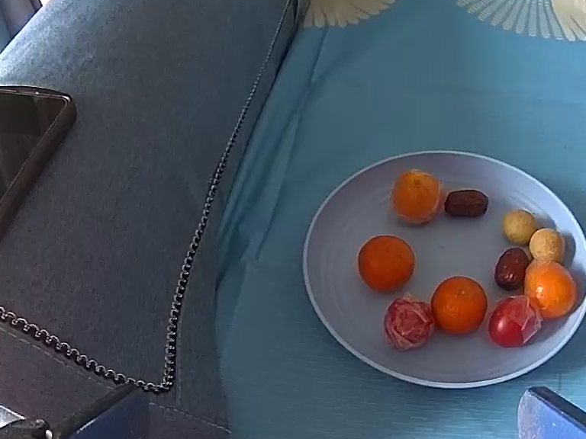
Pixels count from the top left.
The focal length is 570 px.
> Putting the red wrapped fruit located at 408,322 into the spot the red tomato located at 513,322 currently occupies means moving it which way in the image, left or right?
right
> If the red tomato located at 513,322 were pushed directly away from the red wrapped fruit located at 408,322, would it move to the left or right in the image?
right
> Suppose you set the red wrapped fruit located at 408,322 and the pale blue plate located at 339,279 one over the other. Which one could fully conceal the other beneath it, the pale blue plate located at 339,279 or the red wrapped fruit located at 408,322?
the pale blue plate
